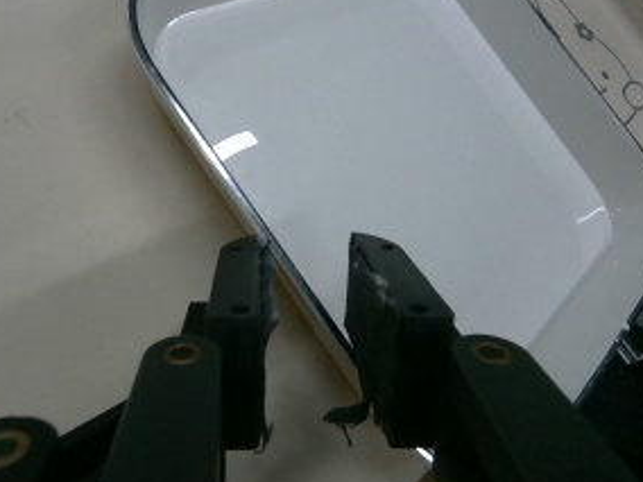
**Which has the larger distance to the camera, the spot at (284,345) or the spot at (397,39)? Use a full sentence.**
Of the spot at (284,345) and the spot at (397,39), the one farther from the camera is the spot at (397,39).

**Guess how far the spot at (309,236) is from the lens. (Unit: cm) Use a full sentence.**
From where the picture was taken, the spot at (309,236) is about 13.6 cm away.

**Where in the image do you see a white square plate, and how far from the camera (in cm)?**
(376,130), 16.2 cm

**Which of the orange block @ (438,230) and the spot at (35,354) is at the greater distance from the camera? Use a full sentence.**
I don't see any orange block in this image.

